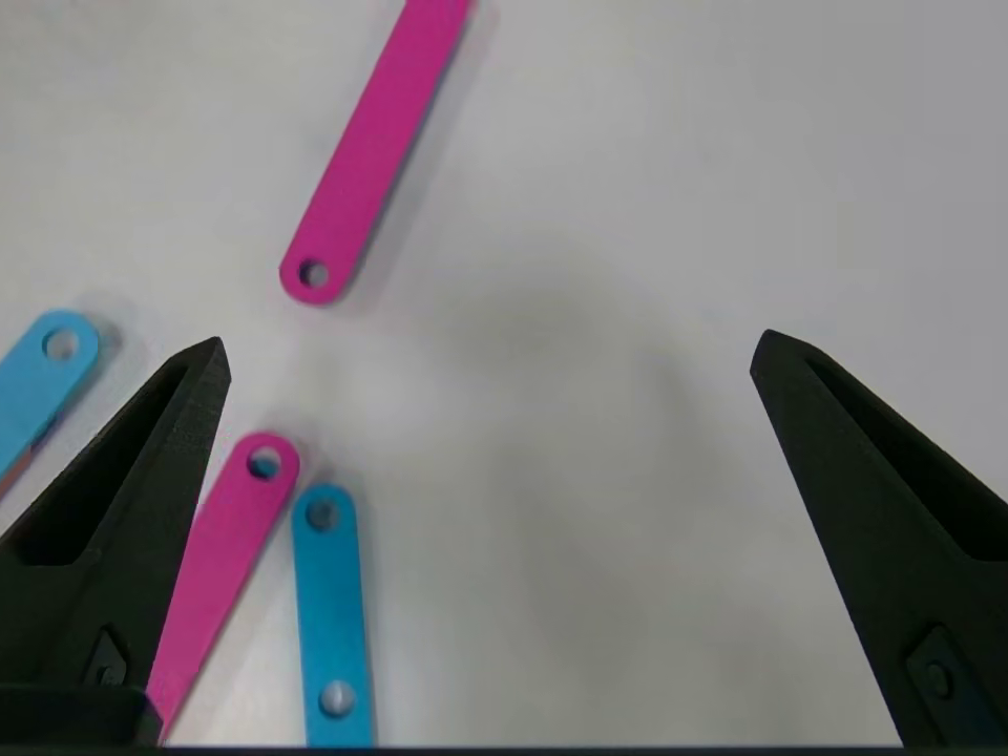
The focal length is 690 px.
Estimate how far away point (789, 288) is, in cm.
24.1
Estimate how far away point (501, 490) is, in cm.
21.2
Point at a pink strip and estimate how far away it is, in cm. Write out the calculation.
Position in the image: (342, 213)
Edge pixels: (344, 132), (403, 159)
Size in pixels = √((403 - 344)² + (159 - 132)²) = 65 px
True size ≈ 2.0 cm
Depth = focal length · true size / size in pixels = 690 · 2.0 / 65 = 21.2 cm
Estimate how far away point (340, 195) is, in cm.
20.7
